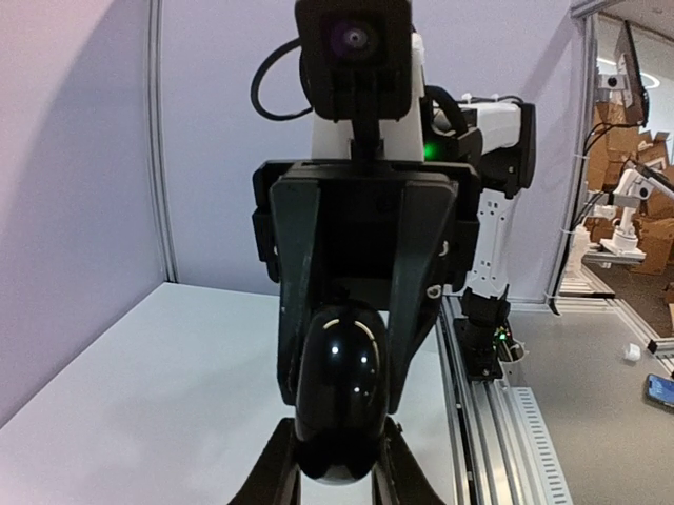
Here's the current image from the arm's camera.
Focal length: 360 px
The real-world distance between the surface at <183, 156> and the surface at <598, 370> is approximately 42.0 inches.
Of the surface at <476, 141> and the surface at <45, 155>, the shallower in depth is the surface at <476, 141>.
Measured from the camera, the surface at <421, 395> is 21.6 inches away.
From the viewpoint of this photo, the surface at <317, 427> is 2.7 inches away.
